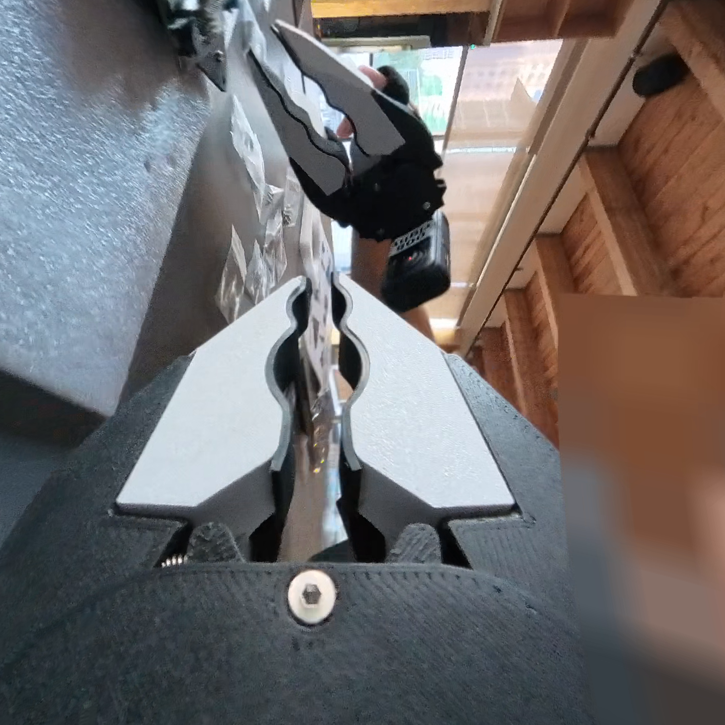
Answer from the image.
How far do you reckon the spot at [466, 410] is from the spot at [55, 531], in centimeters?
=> 7.3 cm.
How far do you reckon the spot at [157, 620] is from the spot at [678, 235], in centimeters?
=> 403.9 cm.
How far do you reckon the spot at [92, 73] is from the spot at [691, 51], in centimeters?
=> 372.7 cm.
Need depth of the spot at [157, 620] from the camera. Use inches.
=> 2.0 in.
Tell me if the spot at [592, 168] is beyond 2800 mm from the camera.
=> Yep.
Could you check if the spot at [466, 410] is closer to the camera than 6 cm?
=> Nope.
